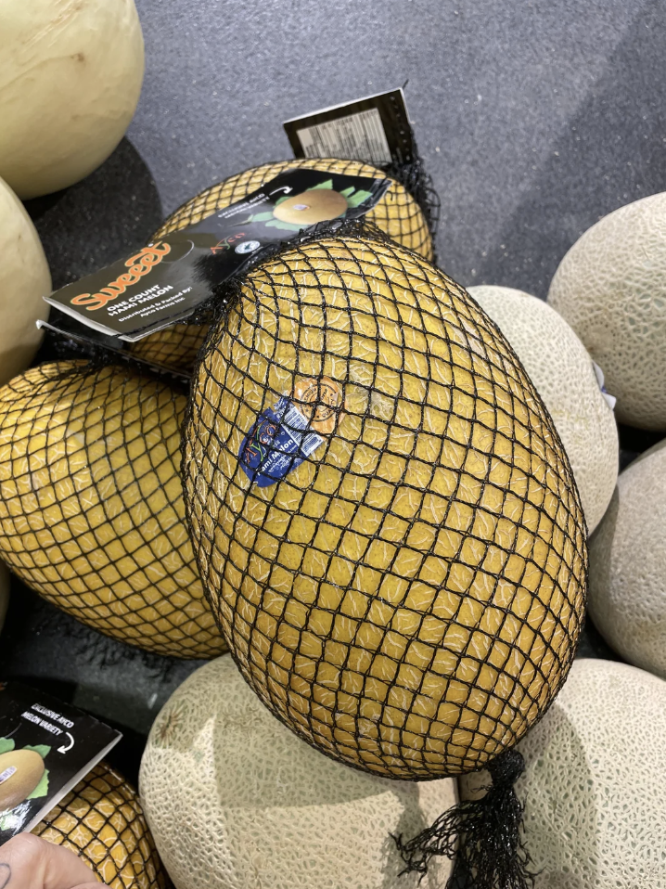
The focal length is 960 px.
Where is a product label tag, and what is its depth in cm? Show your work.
Location: (209, 253)
Opposite edges: (75, 317), (384, 178)
Apparent size = √((384 - 75)² + (317 - 178)²) = 339 px
True size ≈ 15.2 cm
Depth = focal length · true size / apparent size = 960 · 15.2 / 339 = 43.0 cm
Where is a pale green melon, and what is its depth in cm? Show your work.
Location: (561, 390)
Opposite edges: (509, 288), (611, 496)
Apparent size = √((611 - 509)² + (496 - 288)²) = 232 px
True size ≈ 11.7 cm
Depth = focal length · true size / apparent size = 960 · 11.7 / 232 = 48.4 cm
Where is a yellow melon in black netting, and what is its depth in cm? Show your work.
Location: (384, 509)
Opposite edges: (306, 246), (454, 773)
Apparent size = √((454 - 306)² + (773 - 246)²) = 547 px
True size ≈ 20.9 cm
Depth = focal length · true size / apparent size = 960 · 20.9 / 547 = 36.7 cm
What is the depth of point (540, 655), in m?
0.37
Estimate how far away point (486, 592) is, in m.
0.36
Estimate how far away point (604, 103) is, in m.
0.63
